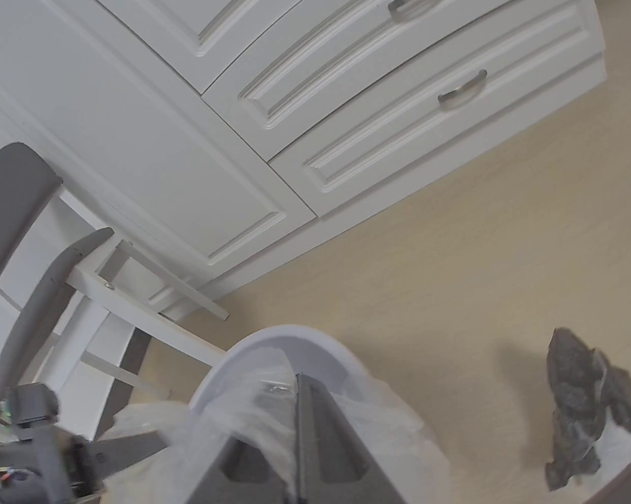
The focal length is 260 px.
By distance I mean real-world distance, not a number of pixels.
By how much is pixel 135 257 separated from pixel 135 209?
0.12 meters

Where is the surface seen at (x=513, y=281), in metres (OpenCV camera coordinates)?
(0.292, 0.044, 0.341)

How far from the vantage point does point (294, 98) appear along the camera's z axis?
1.393 ft

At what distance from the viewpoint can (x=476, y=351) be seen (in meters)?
0.32

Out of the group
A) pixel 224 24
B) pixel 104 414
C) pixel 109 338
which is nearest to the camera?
pixel 224 24

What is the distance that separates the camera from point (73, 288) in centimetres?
24.3

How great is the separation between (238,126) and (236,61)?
0.12 metres

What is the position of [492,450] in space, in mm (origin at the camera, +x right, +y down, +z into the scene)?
(212, 231, 235)

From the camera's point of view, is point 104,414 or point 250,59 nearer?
point 250,59

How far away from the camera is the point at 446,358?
13.52 inches

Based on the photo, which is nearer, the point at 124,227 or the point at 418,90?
the point at 418,90

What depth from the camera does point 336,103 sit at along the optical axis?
1.416ft

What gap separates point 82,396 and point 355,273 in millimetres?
1086

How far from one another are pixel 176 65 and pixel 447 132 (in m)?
0.53

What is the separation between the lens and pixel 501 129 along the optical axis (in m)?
0.47

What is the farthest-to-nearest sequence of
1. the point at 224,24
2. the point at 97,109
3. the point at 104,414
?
the point at 104,414, the point at 97,109, the point at 224,24

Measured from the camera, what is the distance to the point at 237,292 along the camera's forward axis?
2.692 ft

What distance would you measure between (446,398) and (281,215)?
48.5 centimetres

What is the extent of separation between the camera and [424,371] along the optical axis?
35.1cm

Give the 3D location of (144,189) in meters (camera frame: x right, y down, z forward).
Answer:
(-0.407, -0.149, 0.542)

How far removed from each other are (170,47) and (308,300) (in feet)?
1.89

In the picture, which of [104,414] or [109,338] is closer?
[104,414]

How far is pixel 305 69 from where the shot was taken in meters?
0.39
